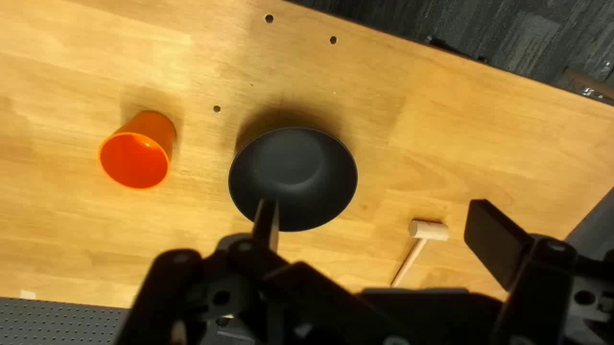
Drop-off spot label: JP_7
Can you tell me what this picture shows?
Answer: A dark bowl, an orange cup and a small wooden mallet sit on a wooden table, with a black gripper at the bottom of the view.
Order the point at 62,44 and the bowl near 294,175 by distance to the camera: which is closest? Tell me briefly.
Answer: The point at 62,44, I think.
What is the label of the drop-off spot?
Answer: The drop-off spot is labelled JP_7.
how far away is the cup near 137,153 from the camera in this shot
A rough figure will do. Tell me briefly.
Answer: About 0.45 m.
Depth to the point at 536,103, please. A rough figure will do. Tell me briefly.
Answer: The point at 536,103 sits about 0.50 m away.
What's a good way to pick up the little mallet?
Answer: Grip it by its thin handle
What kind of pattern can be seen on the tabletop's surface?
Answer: Light wood grain
